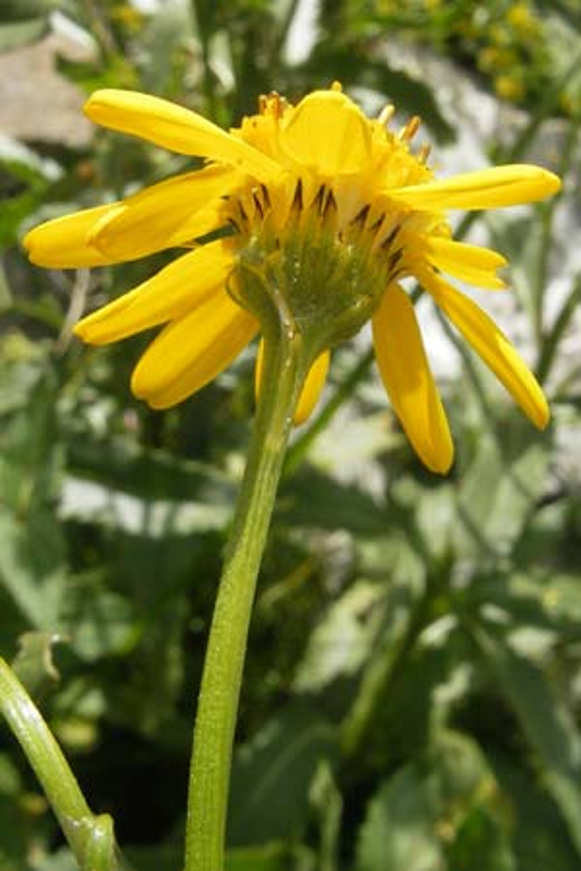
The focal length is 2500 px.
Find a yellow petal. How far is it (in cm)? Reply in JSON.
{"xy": [175, 130], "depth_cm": 20.3}
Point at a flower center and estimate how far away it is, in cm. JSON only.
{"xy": [312, 258], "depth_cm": 22.0}
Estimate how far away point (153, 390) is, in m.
0.23
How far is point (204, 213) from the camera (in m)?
0.22
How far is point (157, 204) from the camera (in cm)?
21.5
